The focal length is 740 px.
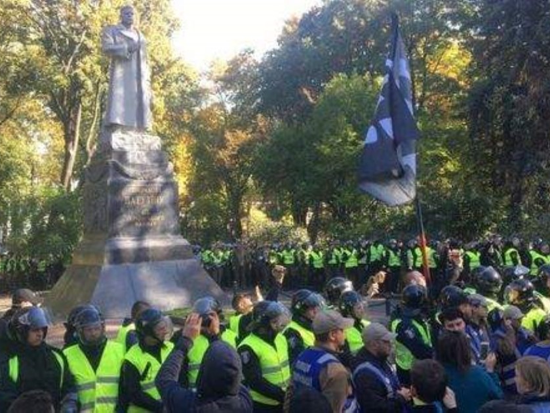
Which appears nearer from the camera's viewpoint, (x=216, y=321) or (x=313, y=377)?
(x=313, y=377)

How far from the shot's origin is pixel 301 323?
5956 mm

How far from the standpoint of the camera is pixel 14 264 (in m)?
30.8

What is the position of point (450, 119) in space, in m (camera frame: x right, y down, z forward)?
(8.47, -4.22, 35.90)

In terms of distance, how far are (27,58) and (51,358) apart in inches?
1112

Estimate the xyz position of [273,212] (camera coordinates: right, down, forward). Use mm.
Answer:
(-76, 348, 43751)

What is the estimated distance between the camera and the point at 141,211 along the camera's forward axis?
14896 millimetres

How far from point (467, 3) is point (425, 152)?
794cm

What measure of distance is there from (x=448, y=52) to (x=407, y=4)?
4.16 m

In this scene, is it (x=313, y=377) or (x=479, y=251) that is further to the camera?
(x=479, y=251)

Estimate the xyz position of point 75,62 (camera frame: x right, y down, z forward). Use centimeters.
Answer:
(-847, -608, 3151)

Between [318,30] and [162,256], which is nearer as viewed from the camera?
[162,256]

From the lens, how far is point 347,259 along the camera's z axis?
78.6 ft

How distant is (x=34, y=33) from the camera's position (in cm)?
3143

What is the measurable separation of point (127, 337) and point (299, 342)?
1387mm

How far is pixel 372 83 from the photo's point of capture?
36914 mm

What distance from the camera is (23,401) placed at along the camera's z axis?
338 cm

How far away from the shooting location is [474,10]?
33644mm

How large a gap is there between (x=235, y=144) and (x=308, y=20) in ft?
27.3

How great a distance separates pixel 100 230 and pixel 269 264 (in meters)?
13.2

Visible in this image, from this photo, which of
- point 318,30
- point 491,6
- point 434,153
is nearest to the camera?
point 491,6

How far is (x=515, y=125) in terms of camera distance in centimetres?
2677

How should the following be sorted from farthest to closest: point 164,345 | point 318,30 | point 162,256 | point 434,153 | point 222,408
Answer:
point 318,30
point 434,153
point 162,256
point 164,345
point 222,408
